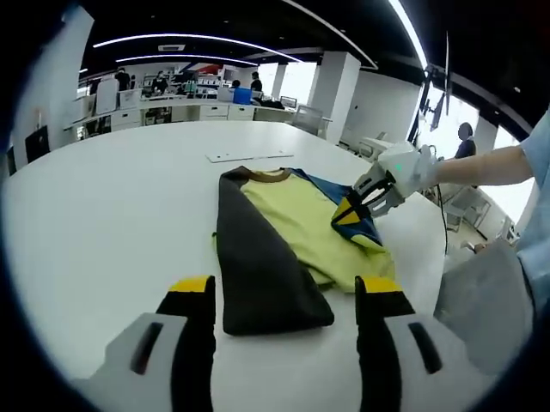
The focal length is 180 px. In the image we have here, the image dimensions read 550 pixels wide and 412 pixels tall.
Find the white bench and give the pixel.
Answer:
(112, 206)

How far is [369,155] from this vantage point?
2.793 meters

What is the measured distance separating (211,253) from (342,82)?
15.303 ft

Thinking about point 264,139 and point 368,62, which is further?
point 368,62

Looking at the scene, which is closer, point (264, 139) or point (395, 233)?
point (395, 233)

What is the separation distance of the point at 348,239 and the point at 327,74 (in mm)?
4758

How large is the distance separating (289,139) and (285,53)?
579.7 centimetres

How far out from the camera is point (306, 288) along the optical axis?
0.532 feet

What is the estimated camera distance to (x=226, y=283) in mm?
178

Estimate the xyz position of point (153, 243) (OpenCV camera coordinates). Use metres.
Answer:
(-0.177, 0.056, 0.196)

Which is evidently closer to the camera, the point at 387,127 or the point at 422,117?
the point at 422,117

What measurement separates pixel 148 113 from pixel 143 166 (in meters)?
4.462

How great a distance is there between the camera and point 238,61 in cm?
531.1

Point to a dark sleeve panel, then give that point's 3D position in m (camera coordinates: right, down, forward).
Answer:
[258,266], at (-0.027, 0.069, 0.185)

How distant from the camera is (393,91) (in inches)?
138.45

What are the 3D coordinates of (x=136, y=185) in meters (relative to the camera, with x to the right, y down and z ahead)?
(-0.305, -0.034, 0.284)

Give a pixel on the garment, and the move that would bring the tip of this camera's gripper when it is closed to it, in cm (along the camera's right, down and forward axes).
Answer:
[292, 232], offset (1.7, -0.4, 15.5)

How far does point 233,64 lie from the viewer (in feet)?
17.739

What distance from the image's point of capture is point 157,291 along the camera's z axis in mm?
146

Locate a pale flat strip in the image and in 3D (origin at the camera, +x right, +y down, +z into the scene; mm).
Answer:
[245,156], at (-113, -135, 521)

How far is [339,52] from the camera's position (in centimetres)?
314.3
